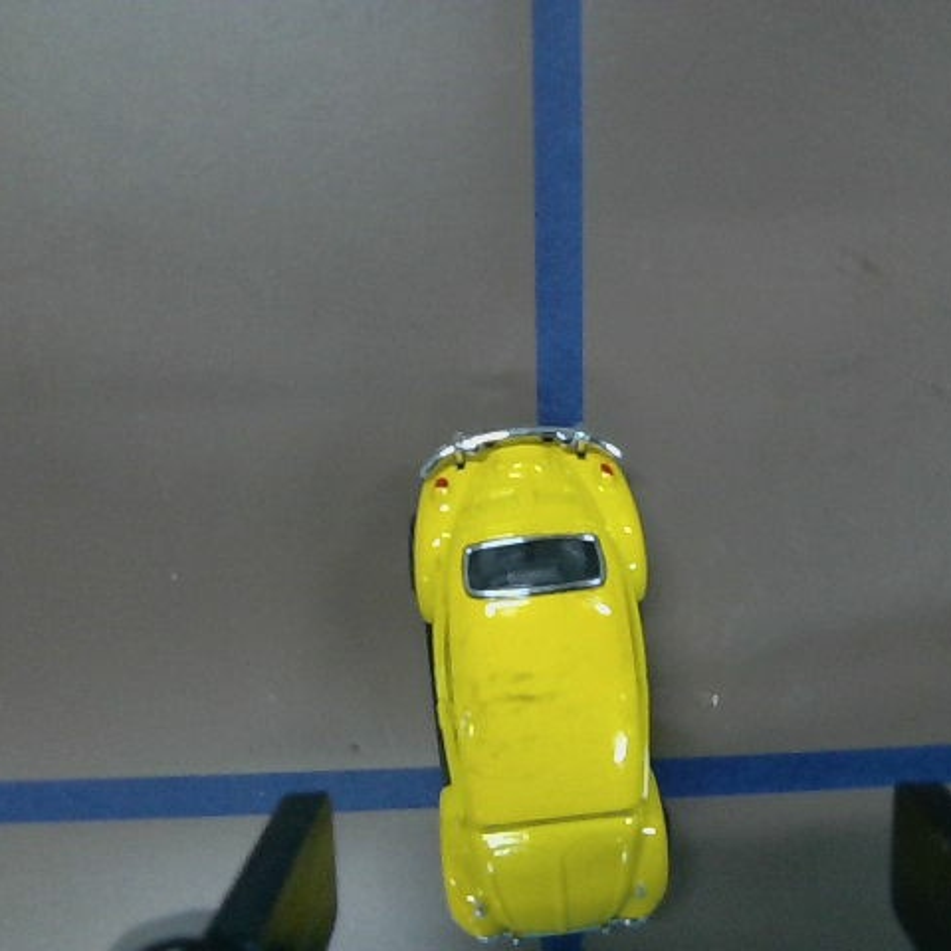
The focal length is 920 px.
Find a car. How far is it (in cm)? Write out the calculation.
Pixel: (528, 539)
Endpoints: (434, 691), (647, 670)
Size in pixels = √((647 − 434)² + (691 − 670)²) = 214 px
True size ≈ 4.1 cm
Depth = focal length × true size ÷ size in pixels = 920 × 4.1 ÷ 214 = 17.6 cm
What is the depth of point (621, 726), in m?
0.168
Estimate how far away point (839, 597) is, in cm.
20.7
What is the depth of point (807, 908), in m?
0.218
